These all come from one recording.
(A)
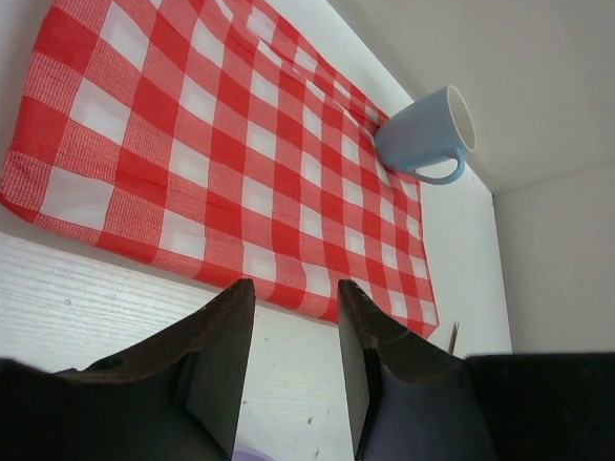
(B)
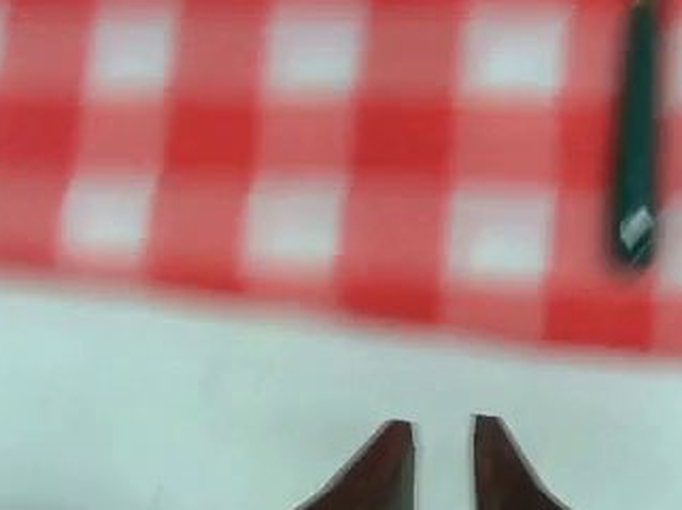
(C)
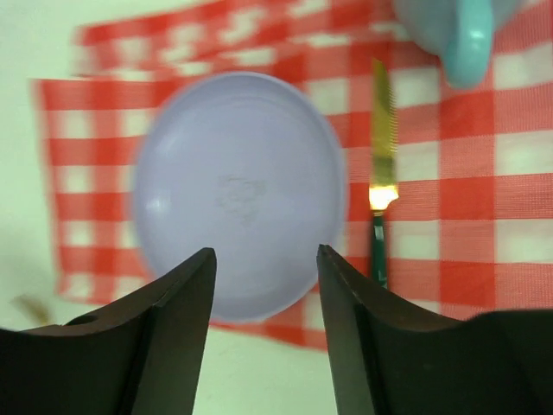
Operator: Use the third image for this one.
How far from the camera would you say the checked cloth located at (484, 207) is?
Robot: 0.220 meters.
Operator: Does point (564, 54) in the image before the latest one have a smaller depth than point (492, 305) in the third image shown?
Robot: No.
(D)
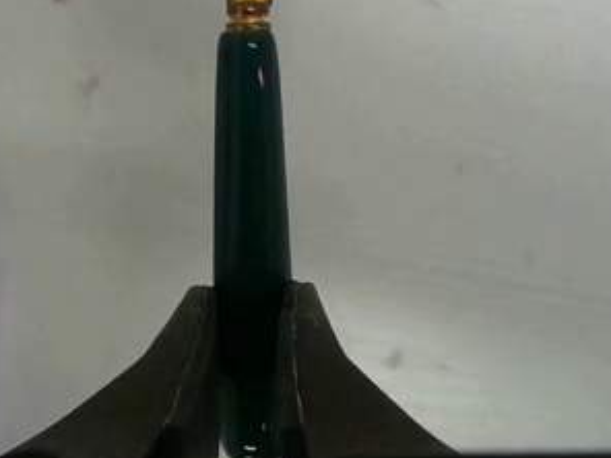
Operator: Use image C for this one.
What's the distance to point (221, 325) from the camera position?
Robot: 0.305 meters.
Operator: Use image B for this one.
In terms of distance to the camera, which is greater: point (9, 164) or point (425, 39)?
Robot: Point (9, 164).
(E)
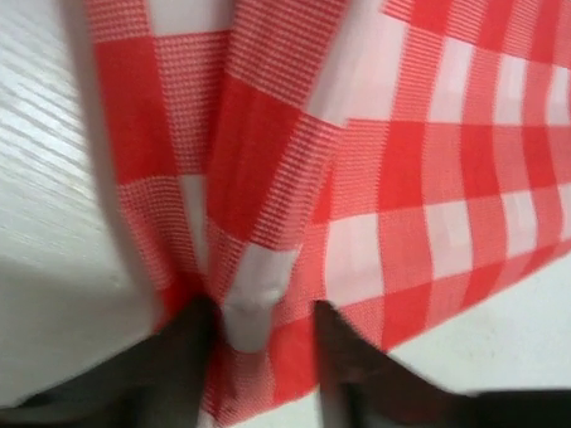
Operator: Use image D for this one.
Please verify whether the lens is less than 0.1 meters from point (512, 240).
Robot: No.
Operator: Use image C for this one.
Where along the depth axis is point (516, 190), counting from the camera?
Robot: 0.213 meters.
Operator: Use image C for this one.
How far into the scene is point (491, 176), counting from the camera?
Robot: 0.218 meters.
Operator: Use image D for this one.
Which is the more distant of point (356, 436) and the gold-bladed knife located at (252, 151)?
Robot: The gold-bladed knife located at (252, 151).
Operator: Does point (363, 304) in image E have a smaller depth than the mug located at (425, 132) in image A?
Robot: Yes.
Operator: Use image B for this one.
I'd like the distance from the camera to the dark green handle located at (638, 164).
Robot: 0.231 meters.
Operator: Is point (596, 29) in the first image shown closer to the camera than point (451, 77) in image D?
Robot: No.
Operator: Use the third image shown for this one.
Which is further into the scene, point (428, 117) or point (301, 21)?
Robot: Point (301, 21).
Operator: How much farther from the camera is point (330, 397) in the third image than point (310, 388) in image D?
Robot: 0.177 meters.
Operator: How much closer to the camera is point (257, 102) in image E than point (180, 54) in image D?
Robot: 0.099 meters.
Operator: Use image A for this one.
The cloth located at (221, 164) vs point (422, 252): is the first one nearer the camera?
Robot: Yes.
